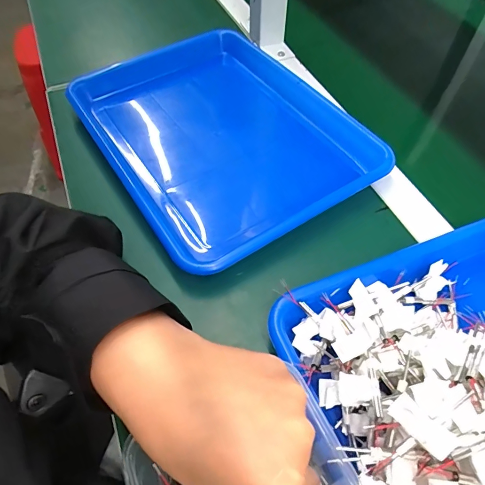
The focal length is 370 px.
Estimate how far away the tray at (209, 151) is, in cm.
42.3
